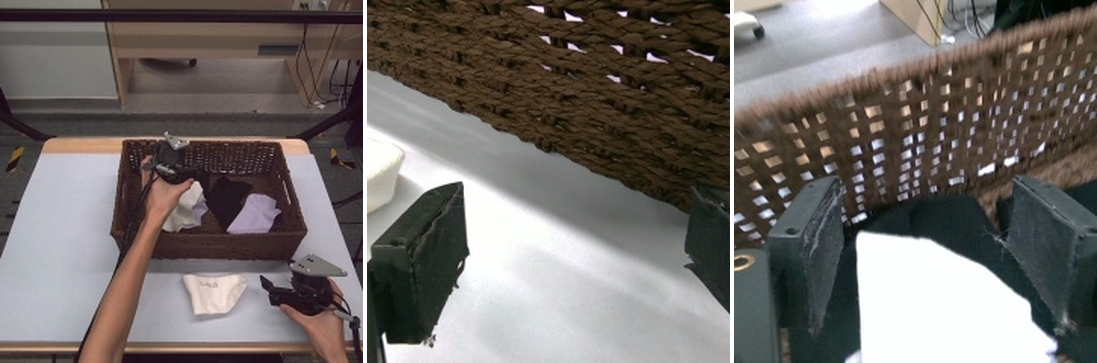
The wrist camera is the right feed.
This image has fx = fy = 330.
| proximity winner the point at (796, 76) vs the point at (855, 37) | the point at (796, 76) |
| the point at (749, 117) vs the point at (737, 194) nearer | the point at (749, 117) |
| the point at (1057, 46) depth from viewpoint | 18.3 cm |
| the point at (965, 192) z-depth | 24.8 cm |
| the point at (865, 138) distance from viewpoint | 16.3 cm |
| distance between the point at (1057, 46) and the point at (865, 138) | 11.7 cm |
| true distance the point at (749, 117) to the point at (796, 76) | 138.1 cm |
